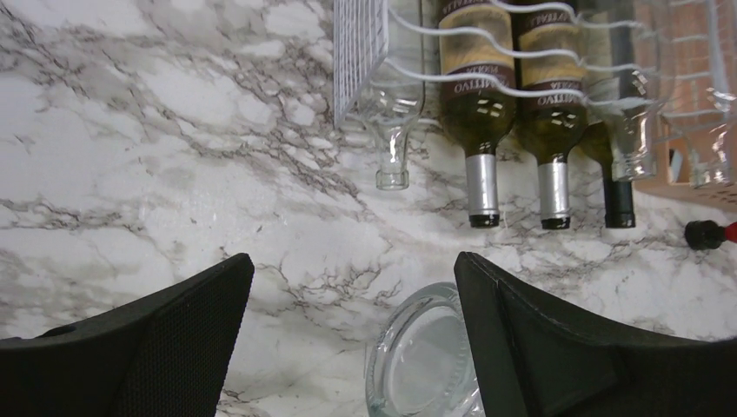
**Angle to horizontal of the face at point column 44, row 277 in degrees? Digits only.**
0

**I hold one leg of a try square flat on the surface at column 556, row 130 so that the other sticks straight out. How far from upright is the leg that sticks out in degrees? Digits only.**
37

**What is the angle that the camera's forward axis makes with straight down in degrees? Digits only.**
19

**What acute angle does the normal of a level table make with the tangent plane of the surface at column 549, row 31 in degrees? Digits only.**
60

